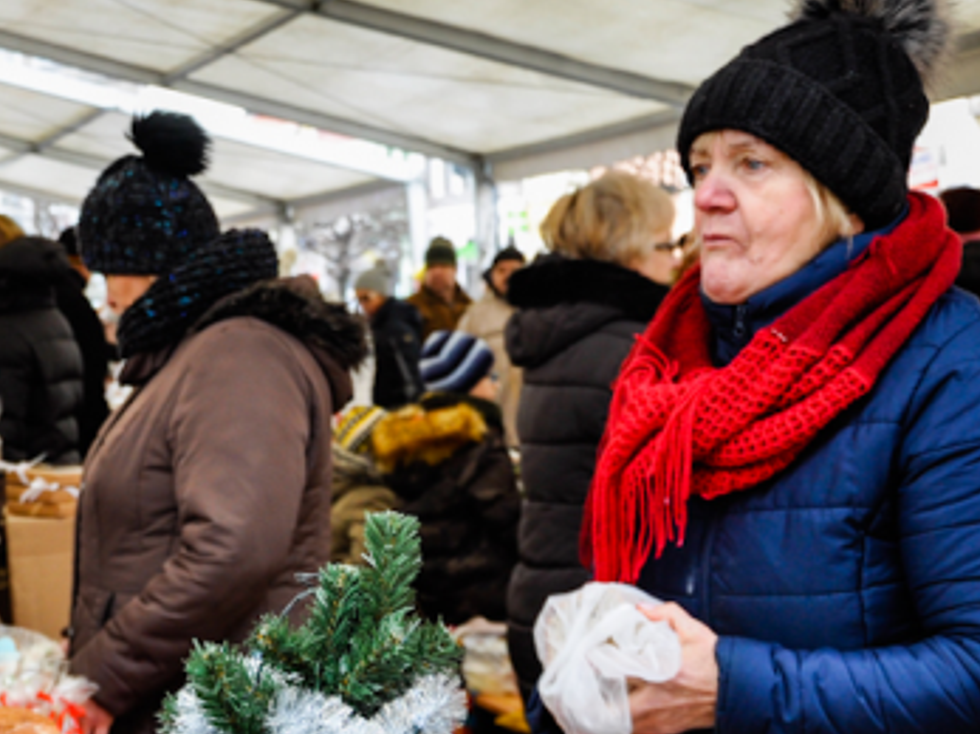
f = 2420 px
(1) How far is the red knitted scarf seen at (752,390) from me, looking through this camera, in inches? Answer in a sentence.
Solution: Seen from the camera, the red knitted scarf seen at (752,390) lies at a depth of 80.5 in.
